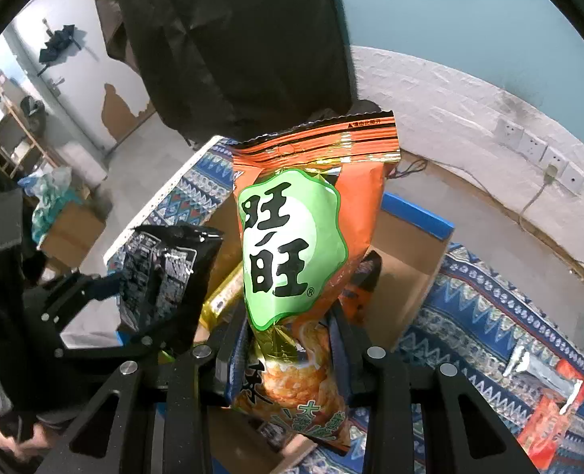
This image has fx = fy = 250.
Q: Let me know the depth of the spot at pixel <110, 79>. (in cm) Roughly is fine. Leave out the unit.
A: 136
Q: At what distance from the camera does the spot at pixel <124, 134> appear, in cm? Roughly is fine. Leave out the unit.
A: 178
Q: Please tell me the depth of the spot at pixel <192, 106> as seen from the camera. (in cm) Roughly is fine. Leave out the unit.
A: 54
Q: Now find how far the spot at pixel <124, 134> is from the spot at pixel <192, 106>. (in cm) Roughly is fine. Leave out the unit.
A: 191
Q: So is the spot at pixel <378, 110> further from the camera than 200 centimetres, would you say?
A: no
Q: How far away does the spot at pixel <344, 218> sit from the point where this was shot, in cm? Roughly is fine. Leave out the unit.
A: 9
